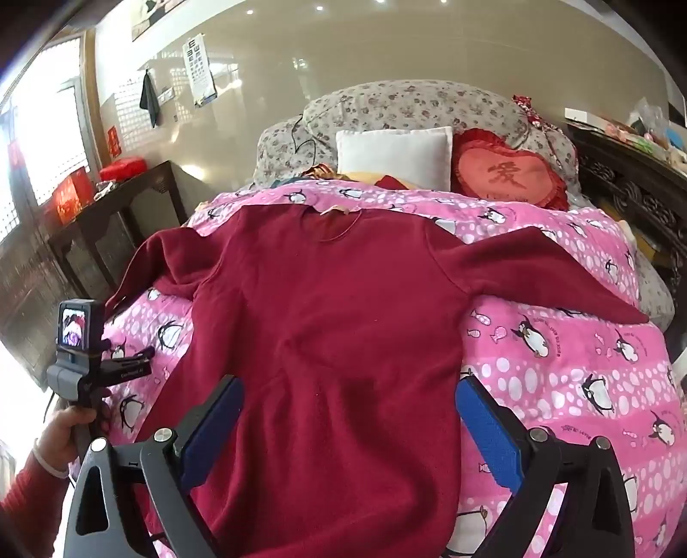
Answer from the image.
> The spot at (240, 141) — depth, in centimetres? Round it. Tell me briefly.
119 cm or so.
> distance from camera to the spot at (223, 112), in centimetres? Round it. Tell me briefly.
Approximately 109 cm.
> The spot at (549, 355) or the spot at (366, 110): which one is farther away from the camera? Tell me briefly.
I think the spot at (366, 110).
